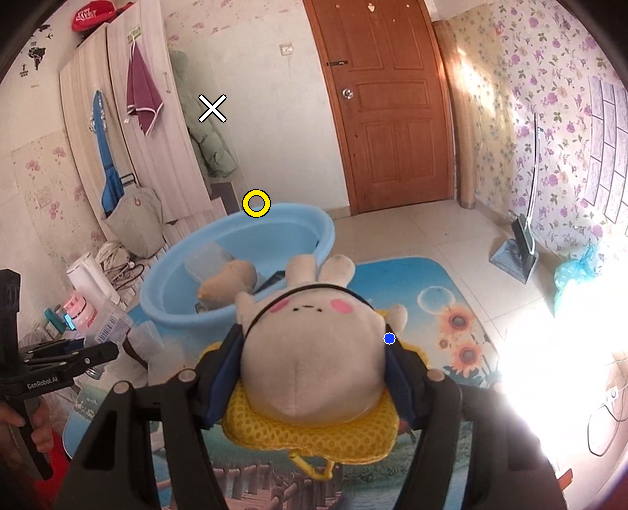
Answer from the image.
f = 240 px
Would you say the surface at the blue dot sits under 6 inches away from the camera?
yep
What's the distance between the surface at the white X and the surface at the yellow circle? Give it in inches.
~30.4 inches
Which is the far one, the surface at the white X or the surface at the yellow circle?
the surface at the yellow circle
